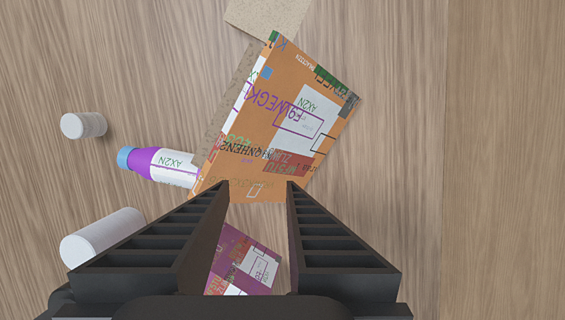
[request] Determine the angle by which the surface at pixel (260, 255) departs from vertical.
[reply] 0°.
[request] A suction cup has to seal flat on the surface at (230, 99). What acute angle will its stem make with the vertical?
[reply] 0°.
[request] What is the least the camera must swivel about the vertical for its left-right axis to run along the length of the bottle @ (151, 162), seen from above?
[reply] 9°.
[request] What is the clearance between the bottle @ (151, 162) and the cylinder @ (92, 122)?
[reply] 4.7 cm.
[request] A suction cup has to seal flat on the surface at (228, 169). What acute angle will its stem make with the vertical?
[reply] 56°.
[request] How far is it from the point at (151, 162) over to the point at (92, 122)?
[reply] 10.3 cm.
